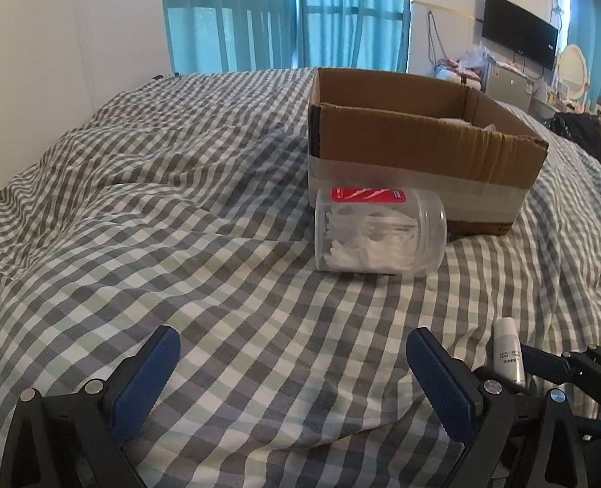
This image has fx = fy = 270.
The z-distance from the camera to the tube @ (509, 355) is 132 millimeters.
The surface at (284, 394) and the cardboard box @ (428, 142) sit about 178 millimeters from each other.
The depth offset of the surface at (338, 35) relative to the surface at (300, 384) is 1592 millimeters.
From the tube @ (509, 355) to the surface at (281, 181) it is 245 millimeters.
